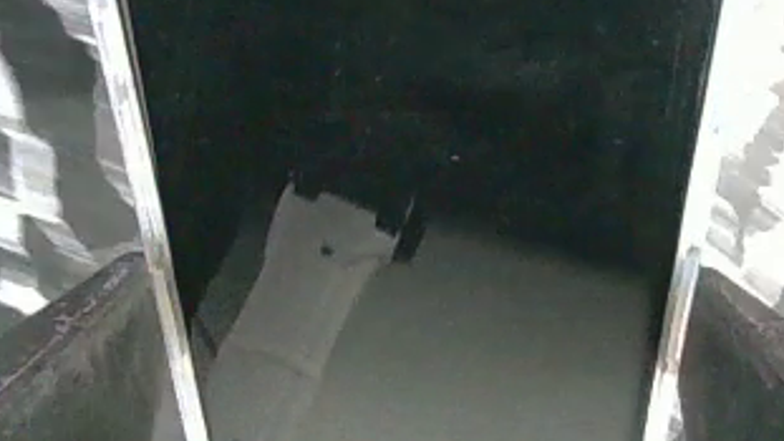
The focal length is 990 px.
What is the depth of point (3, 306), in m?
0.21
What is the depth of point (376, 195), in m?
0.12
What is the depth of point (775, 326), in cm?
11.4
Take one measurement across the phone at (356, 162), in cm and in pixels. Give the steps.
Real size ≈ 7.2 cm
Endpoints: (127, 162), (717, 162)
Size in pixels = 717 − 127 = 590 px
